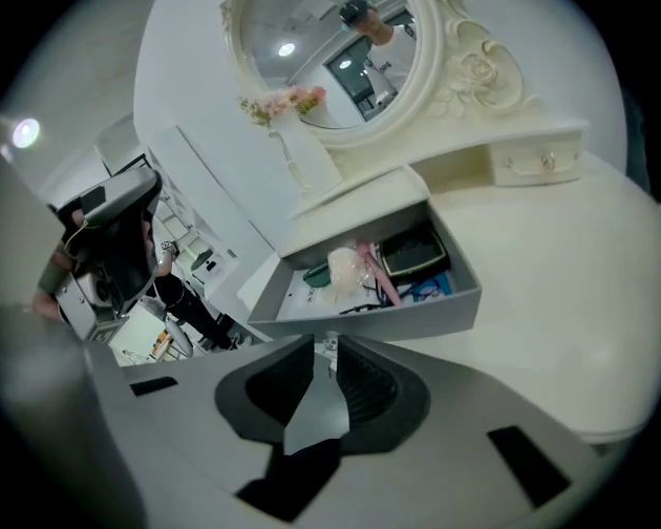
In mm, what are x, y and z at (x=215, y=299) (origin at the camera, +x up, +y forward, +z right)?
(-234, 896, -752)

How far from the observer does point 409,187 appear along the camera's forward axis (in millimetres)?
173

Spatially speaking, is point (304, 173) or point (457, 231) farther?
point (304, 173)

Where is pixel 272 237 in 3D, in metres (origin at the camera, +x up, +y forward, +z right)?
(0.179, 1.016, -0.390)

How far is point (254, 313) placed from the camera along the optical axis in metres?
0.200

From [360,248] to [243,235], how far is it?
1039 millimetres

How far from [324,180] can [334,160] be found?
0.084 m

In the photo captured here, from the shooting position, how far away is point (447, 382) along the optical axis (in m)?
0.046

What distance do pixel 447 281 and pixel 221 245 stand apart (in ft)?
5.782

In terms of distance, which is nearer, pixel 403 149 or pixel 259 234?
pixel 403 149

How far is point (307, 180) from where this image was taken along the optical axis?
38.7cm

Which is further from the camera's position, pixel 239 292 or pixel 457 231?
pixel 239 292

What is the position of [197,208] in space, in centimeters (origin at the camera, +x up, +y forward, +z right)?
(35.0, 79.2, -83.6)

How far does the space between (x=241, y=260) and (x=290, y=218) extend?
0.711 meters

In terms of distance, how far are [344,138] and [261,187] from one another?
486mm

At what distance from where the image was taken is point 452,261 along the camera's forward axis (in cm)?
12.1

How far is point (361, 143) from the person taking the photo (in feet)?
1.062

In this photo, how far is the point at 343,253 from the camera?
193 millimetres

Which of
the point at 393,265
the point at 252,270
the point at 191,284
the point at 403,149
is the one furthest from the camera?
the point at 191,284

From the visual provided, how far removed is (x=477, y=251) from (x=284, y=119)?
0.456 metres

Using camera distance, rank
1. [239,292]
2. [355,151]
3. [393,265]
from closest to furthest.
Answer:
[393,265]
[355,151]
[239,292]

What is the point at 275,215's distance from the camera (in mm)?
783

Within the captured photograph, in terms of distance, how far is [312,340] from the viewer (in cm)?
9.7
